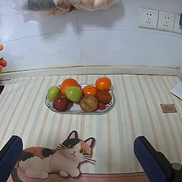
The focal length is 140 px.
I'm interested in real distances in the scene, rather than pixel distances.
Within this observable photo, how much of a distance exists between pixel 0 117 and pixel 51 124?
25.4 centimetres

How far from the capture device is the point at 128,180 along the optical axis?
0.328m

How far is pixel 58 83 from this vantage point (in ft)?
2.178

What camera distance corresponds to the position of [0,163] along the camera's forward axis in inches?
2.64

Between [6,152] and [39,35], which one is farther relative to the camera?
[39,35]

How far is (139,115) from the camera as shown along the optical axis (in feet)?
1.662

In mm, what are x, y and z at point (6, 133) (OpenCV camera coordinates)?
(-333, 165, 450)

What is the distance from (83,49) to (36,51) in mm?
235

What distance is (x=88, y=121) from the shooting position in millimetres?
494

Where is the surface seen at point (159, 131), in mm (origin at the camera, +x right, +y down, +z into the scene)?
(256, 144, 445)

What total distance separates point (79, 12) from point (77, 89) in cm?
31.9

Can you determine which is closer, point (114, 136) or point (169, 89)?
point (114, 136)

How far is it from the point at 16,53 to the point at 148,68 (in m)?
0.692

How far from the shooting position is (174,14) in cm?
46.6

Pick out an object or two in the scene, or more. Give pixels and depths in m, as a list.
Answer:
- oval white plate [109, 108]: 0.500 m
- brown tag [168, 108]: 0.522 m

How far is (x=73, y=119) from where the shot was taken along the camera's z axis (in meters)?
0.501

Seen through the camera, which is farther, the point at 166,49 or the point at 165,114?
the point at 166,49

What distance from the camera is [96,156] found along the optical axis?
15.49 inches
